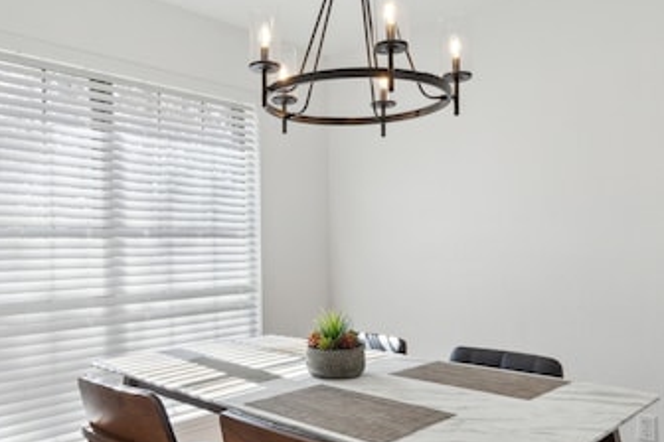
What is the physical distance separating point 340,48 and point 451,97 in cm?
219

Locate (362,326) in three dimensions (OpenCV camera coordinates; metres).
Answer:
(0.18, 0.66, 3.74)

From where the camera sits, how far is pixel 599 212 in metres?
2.91

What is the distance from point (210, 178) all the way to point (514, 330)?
1.78 meters

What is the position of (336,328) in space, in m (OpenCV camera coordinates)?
(0.01, 0.35, 1.94)

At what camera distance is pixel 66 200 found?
2594 mm

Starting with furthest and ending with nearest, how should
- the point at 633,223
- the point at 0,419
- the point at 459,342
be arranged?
the point at 459,342, the point at 633,223, the point at 0,419

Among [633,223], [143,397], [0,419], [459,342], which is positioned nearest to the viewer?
[143,397]

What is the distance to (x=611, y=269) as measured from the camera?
2.88m

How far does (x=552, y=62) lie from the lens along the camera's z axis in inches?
120

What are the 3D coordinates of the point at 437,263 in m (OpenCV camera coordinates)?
(0.58, 0.24, 3.42)

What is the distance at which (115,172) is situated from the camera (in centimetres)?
279

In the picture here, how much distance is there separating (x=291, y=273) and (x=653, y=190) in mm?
1939

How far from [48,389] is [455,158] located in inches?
92.5

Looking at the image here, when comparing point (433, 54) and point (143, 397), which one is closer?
point (143, 397)

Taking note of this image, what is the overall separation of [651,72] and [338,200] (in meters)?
1.82

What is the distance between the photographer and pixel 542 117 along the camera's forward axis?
10.1ft

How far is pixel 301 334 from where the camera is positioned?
3.77m

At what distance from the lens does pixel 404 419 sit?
4.94ft

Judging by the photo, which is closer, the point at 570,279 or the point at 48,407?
the point at 48,407

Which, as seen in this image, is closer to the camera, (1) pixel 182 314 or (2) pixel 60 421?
(2) pixel 60 421

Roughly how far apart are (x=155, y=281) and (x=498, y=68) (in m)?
2.08

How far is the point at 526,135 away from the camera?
10.3ft
